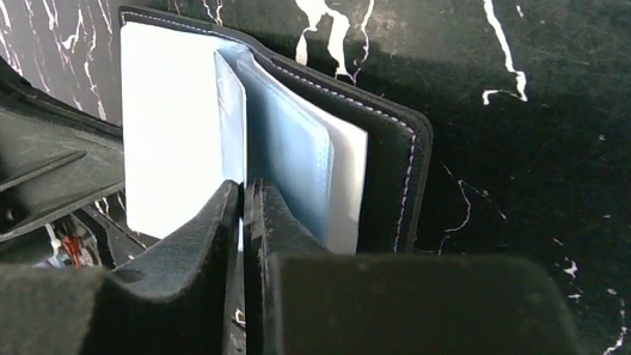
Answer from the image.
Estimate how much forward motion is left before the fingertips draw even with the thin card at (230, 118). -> 3 centimeters
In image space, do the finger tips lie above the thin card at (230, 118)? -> no
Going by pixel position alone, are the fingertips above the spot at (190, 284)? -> yes
